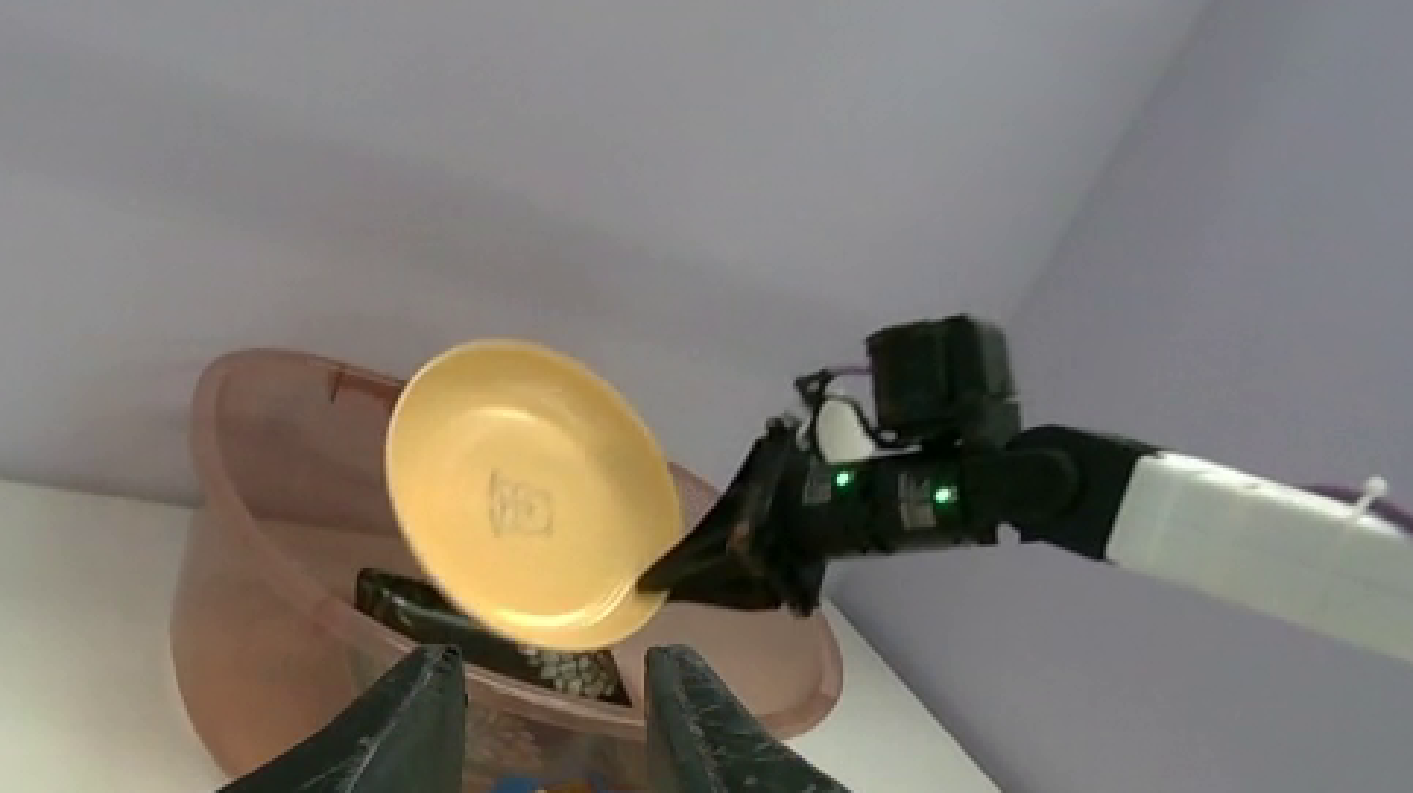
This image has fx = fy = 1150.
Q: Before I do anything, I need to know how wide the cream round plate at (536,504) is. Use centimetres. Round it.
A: Something like 19 cm.
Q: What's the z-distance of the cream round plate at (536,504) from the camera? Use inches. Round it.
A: It's roughly 27 in from the lens.
